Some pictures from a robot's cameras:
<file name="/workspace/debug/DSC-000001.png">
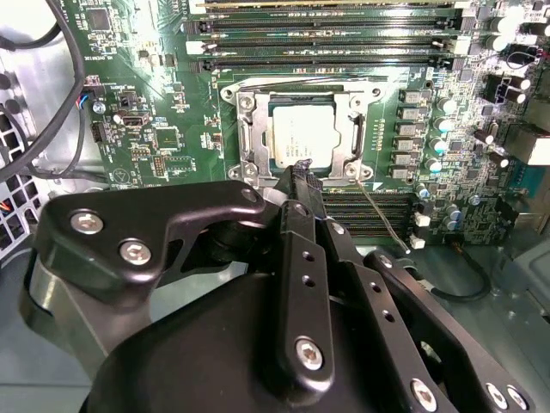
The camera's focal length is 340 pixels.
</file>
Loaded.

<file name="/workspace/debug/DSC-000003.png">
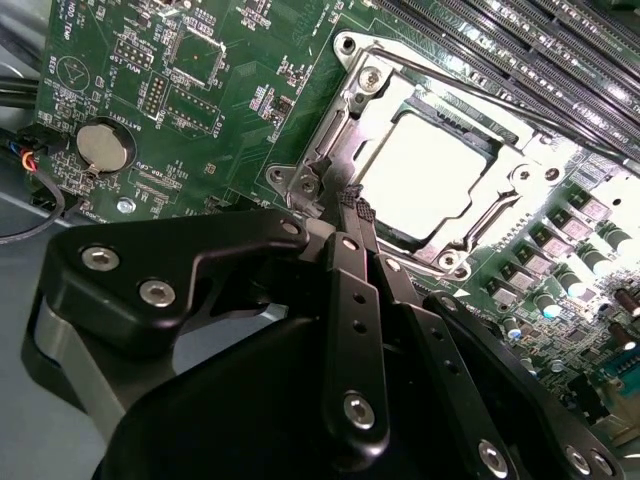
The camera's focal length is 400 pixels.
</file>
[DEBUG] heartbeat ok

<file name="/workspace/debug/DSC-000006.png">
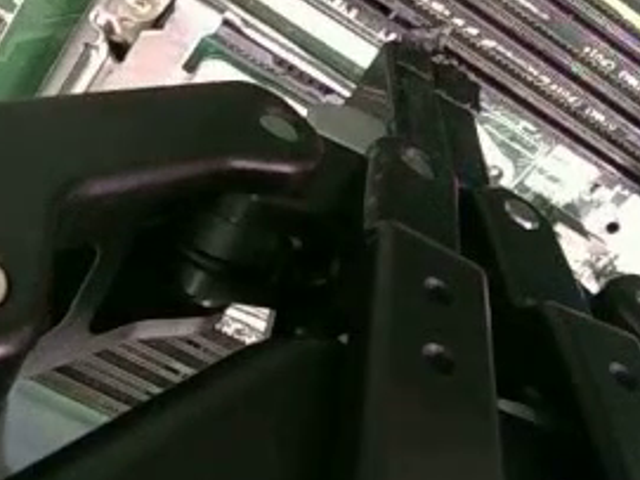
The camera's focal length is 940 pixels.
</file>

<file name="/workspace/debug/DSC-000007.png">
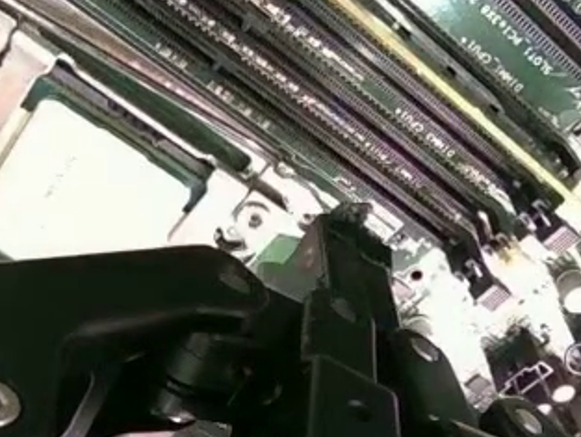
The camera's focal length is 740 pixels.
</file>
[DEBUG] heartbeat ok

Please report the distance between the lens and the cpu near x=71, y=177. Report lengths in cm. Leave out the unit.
16.5

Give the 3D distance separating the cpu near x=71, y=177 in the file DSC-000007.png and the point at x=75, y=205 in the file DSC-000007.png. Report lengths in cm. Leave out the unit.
0.7

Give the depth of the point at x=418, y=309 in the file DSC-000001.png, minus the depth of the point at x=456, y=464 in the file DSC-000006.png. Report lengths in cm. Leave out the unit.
2.8

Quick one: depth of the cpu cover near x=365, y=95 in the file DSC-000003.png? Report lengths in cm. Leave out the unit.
14.0

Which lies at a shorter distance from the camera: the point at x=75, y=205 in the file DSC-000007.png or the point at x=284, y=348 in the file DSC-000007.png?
point at x=284, y=348 in the file DSC-000007.png

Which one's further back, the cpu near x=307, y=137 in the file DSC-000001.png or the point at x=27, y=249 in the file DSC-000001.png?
point at x=27, y=249 in the file DSC-000001.png

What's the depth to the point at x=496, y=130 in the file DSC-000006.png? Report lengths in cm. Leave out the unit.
19.7

